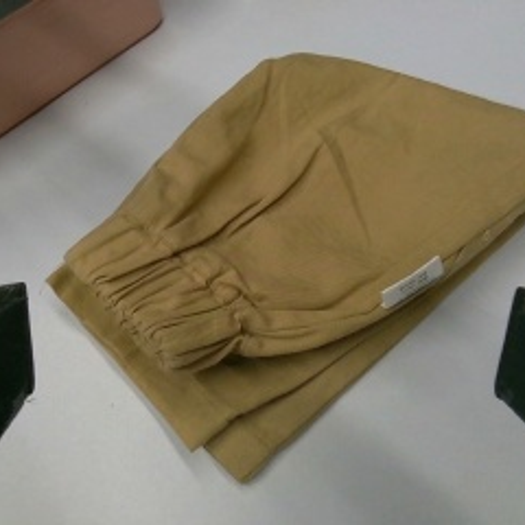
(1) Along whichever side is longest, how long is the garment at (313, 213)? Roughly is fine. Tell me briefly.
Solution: 9 inches end to end.
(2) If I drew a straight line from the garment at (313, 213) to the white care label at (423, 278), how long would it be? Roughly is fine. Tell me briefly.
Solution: They're about 3 inches apart.
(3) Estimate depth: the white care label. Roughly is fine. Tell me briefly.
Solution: About 7 inches from the camera.
